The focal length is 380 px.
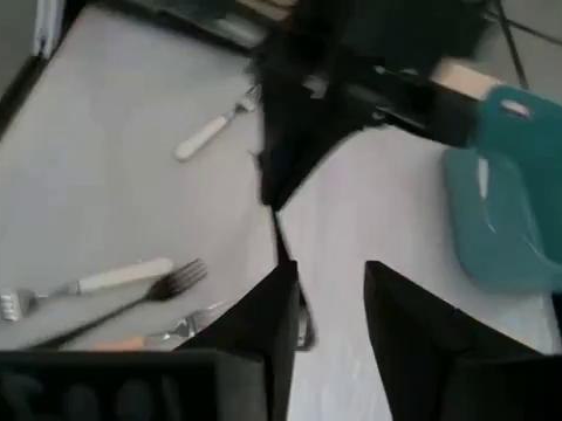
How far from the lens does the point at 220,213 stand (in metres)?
0.436

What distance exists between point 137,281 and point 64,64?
11.56 inches

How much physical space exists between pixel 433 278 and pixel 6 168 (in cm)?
50.4

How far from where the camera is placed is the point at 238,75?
54.3 centimetres

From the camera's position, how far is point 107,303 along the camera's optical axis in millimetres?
359

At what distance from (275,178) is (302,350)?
0.241 metres

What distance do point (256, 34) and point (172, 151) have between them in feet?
0.737

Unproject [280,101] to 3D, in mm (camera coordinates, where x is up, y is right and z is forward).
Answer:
(56, 0, 193)

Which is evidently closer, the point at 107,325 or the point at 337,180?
the point at 107,325

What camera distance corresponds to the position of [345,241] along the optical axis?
1.532ft

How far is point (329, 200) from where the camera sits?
48.9 centimetres

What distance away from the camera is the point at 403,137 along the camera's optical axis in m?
0.586

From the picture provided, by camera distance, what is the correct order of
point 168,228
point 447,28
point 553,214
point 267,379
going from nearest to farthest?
point 267,379
point 447,28
point 168,228
point 553,214

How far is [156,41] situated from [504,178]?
57.3 cm

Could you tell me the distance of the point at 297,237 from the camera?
45.0 centimetres

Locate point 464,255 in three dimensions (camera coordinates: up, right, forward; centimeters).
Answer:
(-6.2, 25.2, 50.7)

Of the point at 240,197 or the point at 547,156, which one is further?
the point at 547,156

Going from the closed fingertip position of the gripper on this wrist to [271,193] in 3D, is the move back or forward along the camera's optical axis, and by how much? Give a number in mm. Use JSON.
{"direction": "forward", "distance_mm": 113}

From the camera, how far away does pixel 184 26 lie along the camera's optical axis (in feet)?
1.821

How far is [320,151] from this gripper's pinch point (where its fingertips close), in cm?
10.6

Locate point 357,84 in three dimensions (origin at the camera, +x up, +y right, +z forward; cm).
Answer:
(6.1, 3.7, 18.1)

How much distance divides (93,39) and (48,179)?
0.218 m

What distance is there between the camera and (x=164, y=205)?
1.380 ft

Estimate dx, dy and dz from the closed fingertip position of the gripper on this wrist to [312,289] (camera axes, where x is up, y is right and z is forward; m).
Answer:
(-0.070, 0.021, 0.317)

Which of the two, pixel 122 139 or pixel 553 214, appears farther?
pixel 553 214

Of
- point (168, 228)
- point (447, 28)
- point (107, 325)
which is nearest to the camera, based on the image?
point (447, 28)

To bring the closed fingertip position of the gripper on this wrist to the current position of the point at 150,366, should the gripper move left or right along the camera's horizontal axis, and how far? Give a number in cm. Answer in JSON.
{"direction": "left", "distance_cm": 2.6}
